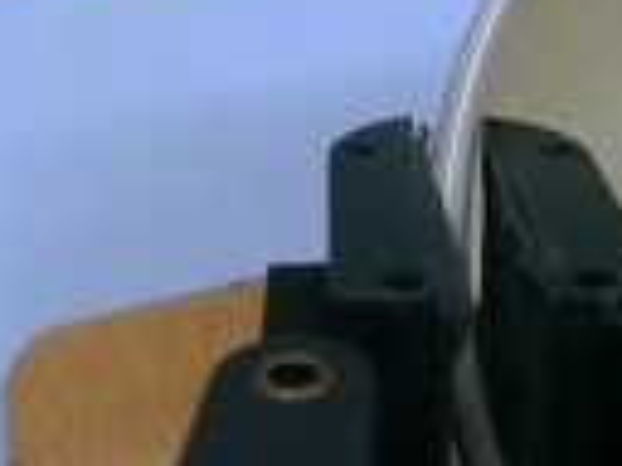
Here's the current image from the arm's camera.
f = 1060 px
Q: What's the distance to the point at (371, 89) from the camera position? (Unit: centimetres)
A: The point at (371, 89) sits about 26.5cm away.
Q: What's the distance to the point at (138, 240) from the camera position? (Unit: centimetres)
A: The point at (138, 240) sits about 24.5cm away.
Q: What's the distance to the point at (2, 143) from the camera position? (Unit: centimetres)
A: The point at (2, 143) sits about 26.4cm away.
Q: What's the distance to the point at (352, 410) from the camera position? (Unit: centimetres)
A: The point at (352, 410) sits about 6.6cm away.
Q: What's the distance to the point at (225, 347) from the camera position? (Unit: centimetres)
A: The point at (225, 347) sits about 22.5cm away.
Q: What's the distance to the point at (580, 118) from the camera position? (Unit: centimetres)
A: The point at (580, 118) sits about 12.7cm away.
